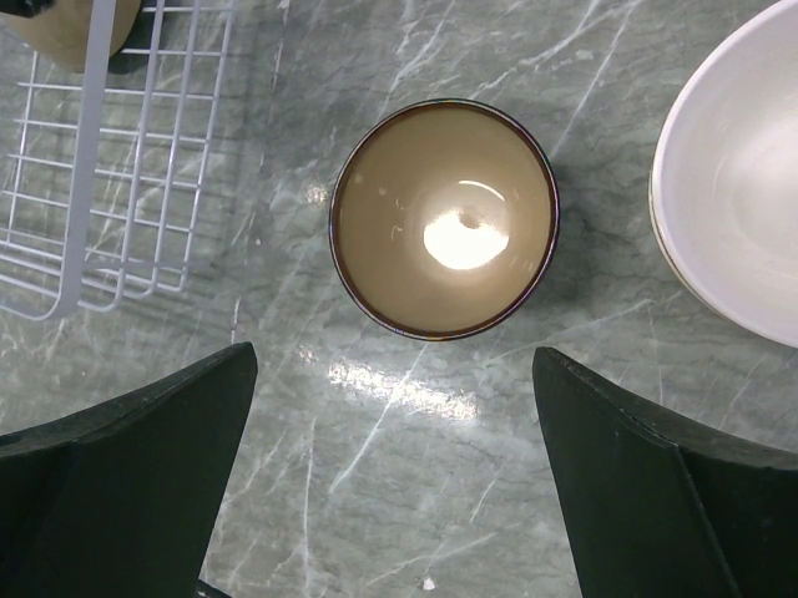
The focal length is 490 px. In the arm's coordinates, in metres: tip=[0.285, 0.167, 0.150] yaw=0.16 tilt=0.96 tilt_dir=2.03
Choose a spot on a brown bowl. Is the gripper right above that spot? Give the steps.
Brown bowl: pixel (444, 211)
Spot straight below the gripper: (467, 340)
Offset right in the picture ≈ -0.027 m
Offset up in the picture ≈ 0.069 m
Picture right, in the arm's axes = (cos(yaw), sin(yaw)) = (cos(0.16), sin(0.16)) = (0.987, 0.159)
Picture up, in the arm's axes = (-sin(yaw), cos(yaw)) = (-0.159, 0.987)
Move = offset right × picture right + offset up × picture up = -0.027 × (0.987, 0.159) + 0.069 × (-0.159, 0.987) = (-0.038, 0.064) m
Goal = tip + move = (0.285, 0.167) + (-0.038, 0.064) = (0.247, 0.231) m
Length of the move = √((-0.038)² + 0.064²) = 0.074 m
Lined up (within 0.02 m)? 0.074 ≥ 0.02, so no
